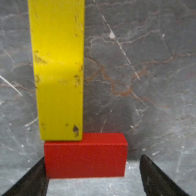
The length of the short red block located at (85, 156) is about 2.3 inches.
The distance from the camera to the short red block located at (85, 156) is 3.0 inches.
